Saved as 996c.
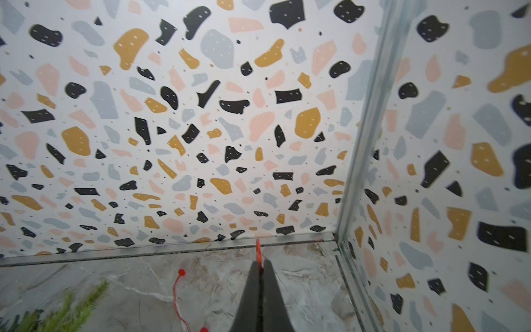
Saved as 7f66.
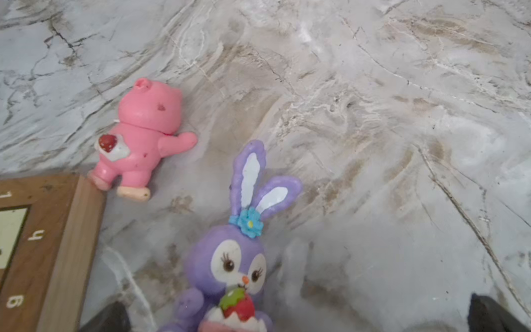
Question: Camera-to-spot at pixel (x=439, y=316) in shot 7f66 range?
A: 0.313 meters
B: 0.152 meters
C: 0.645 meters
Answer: B: 0.152 meters

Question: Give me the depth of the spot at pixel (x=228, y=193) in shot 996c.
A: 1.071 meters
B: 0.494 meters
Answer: B: 0.494 meters

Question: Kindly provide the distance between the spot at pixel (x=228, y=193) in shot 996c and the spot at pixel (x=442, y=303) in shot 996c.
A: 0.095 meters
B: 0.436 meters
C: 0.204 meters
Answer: B: 0.436 meters

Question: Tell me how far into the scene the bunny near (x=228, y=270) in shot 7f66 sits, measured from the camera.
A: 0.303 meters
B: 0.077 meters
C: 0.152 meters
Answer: C: 0.152 meters

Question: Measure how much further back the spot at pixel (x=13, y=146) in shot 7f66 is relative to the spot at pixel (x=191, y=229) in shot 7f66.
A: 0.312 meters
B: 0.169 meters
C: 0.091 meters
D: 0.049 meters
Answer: D: 0.049 meters

